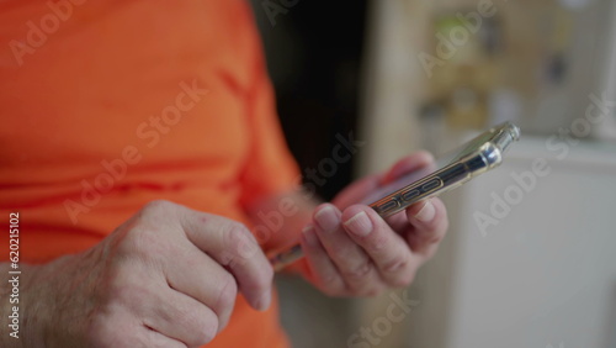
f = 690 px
(1) Say the depth of the smartphone at pixel (433,179). [m]
Solution: 0.358m.
(2) Could you estimate how far the spot at (26,225) is from the camera? [m]
Solution: 0.440m.
(3) In terms of distance from the camera, does the spot at (8,48) exceed the spot at (171,130)? Reply YES or NO.
Solution: NO.
(4) Find the depth of the spot at (110,189). [m]
Solution: 0.472m.
(5) How far does the smartphone at pixel (433,179) sit from the spot at (171,130)? [m]
Solution: 0.221m.
